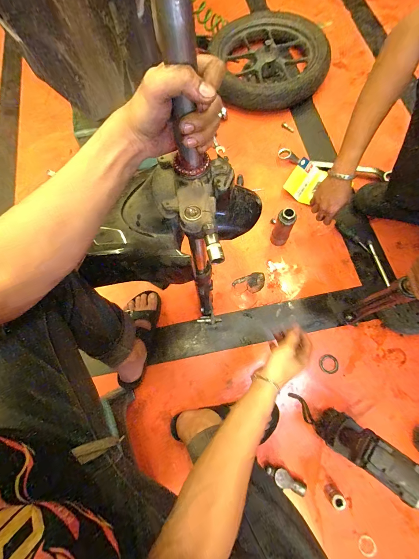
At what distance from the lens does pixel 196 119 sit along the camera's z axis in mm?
259

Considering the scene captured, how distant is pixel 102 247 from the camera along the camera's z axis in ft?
1.264

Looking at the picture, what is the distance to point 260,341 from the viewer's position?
0.702 metres

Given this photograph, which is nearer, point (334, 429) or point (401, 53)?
point (401, 53)

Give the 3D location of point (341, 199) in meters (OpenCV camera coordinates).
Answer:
(0.341, -0.208, 0.631)

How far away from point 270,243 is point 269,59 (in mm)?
821

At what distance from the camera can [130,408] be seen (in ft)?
2.179

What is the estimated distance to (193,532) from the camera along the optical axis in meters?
0.290

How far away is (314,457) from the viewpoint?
0.625 meters

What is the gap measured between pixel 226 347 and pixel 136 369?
0.257 metres

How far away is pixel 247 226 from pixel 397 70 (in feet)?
1.460

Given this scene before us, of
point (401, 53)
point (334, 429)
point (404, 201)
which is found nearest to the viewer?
point (401, 53)

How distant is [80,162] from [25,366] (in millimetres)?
302

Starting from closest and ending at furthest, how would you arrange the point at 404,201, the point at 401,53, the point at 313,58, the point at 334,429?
1. the point at 401,53
2. the point at 334,429
3. the point at 404,201
4. the point at 313,58

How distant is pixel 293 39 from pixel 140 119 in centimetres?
122.5

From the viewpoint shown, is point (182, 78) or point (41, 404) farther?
point (41, 404)

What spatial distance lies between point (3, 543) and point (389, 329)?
853 mm

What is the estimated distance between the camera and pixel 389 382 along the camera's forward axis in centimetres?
66.0

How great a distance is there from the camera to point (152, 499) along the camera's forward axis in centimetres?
40.4

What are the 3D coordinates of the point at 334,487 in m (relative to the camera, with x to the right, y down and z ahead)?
(0.307, 0.512, 0.600)

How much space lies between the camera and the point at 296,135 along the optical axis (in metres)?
0.966

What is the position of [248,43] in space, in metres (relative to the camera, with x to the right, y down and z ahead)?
(0.171, -1.044, 1.077)

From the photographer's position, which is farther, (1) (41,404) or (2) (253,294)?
(2) (253,294)
